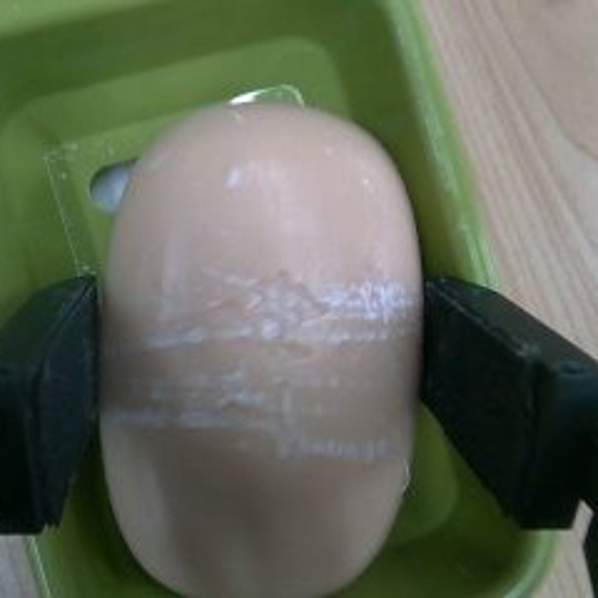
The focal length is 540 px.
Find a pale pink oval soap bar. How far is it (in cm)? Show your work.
Position in the image: (262, 285)
Edge pixels: (103, 351), (419, 351)
Size in the image = 419 - 103 = 316 px
Physical size ~ 5.0 cm
Distance from the camera = focal length * physical size / size in the image = 540 * 5.0 / 316 = 8.5 cm
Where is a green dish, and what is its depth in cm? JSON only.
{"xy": [53, 80], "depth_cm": 10.8}
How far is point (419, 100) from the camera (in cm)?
9.6
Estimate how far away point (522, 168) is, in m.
0.14
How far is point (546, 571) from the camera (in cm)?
9.6
